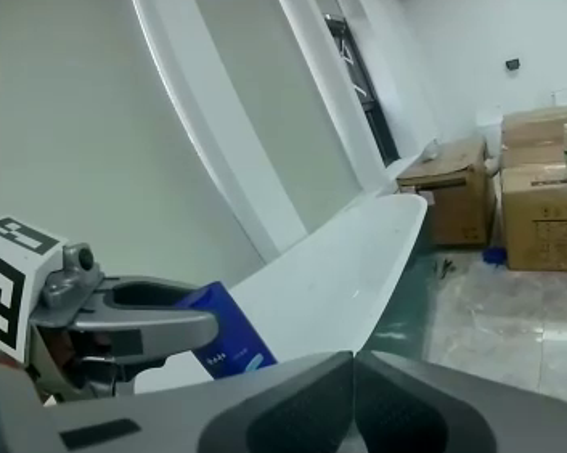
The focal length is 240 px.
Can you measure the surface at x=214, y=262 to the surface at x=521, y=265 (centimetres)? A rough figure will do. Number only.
151

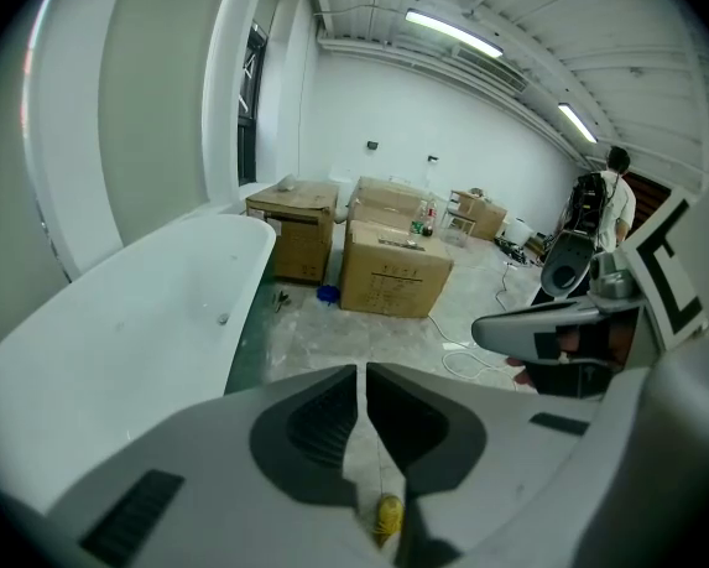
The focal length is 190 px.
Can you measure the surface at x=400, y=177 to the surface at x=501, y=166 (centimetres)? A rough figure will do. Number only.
219

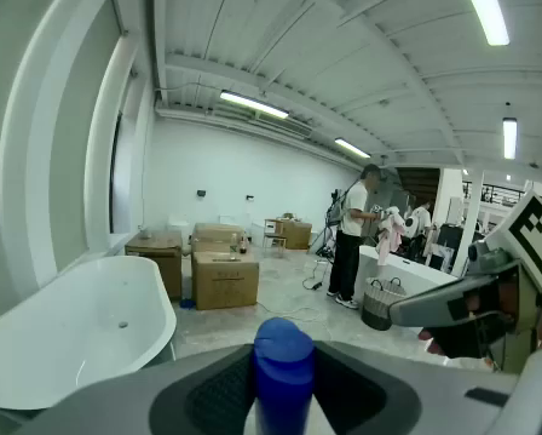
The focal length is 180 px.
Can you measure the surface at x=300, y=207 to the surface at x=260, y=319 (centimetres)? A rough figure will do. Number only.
395

